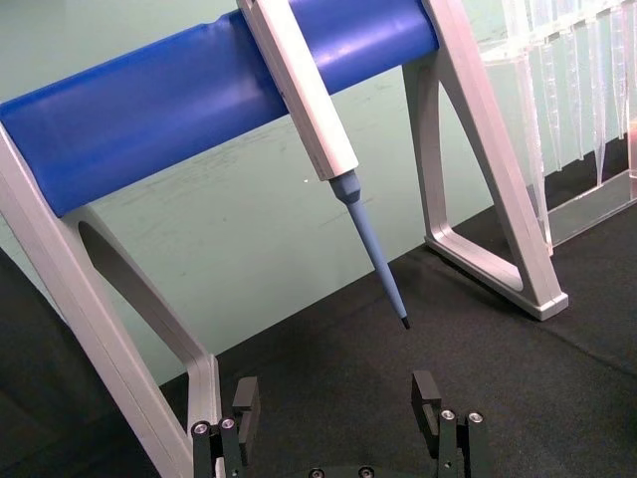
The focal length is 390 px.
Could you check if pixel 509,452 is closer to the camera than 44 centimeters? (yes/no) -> Yes.
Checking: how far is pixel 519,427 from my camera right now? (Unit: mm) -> 241 millimeters.
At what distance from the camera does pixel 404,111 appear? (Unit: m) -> 0.724 meters.
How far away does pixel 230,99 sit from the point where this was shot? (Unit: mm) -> 238 millimeters.
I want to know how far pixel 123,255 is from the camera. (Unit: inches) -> 12.0 inches.
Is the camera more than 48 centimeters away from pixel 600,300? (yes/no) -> No.
